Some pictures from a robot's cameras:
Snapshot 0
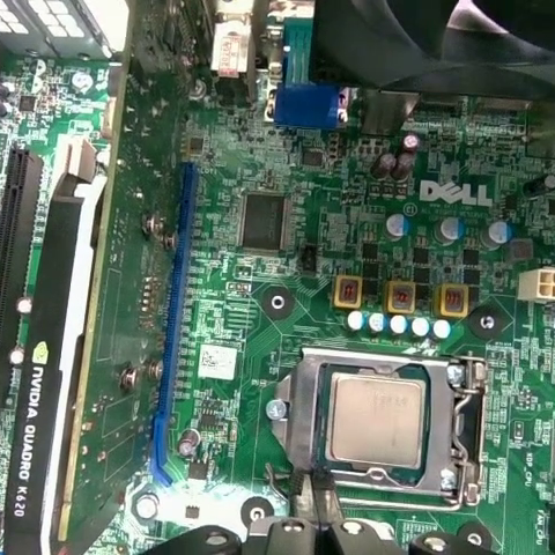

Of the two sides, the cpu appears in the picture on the right.
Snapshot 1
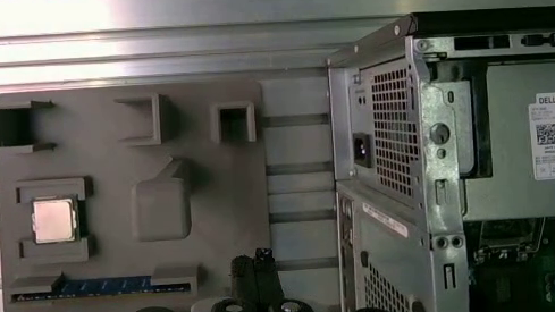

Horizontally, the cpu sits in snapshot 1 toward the left.
